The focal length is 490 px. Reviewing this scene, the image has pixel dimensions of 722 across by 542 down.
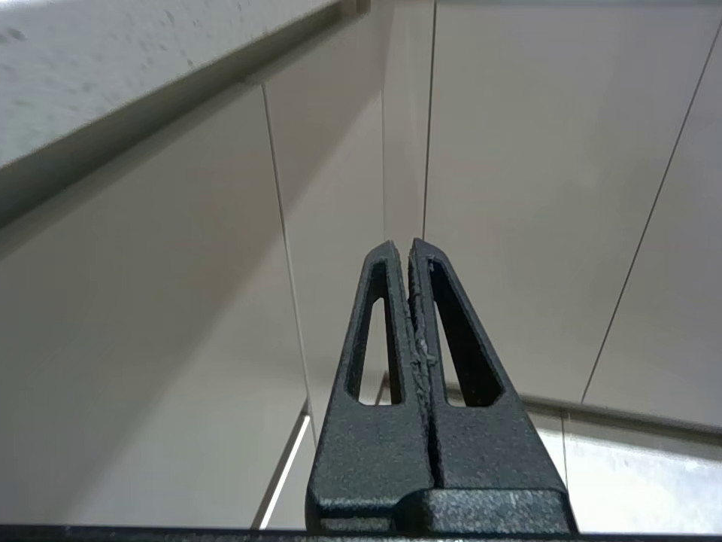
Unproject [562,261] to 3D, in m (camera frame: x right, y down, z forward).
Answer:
(0.319, -0.015, 0.781)

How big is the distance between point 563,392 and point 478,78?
2.133 ft

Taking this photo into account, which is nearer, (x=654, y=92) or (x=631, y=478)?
(x=654, y=92)

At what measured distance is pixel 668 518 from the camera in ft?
2.762

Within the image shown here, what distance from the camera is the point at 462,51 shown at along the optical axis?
2.013 feet

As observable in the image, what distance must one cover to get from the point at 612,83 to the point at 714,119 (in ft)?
0.445

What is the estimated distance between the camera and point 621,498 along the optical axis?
0.873 m

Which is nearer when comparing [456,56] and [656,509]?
[456,56]

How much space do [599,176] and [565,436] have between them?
0.544 meters

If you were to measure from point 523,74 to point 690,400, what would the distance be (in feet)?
2.322

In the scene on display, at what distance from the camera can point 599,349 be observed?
2.899 feet

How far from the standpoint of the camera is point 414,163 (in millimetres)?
721

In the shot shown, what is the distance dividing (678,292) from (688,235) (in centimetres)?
10.9

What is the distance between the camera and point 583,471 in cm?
91.4

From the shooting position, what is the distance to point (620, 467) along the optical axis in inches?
35.88

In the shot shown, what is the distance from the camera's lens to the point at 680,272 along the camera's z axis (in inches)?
29.61

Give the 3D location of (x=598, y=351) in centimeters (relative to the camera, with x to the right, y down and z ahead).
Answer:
(42.9, 14.6, 88.8)

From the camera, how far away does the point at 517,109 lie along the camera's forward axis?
2.116ft

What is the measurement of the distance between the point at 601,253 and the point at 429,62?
393mm

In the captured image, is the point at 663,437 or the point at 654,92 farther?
the point at 663,437

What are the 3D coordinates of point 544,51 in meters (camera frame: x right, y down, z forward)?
(0.221, -0.267, 0.597)
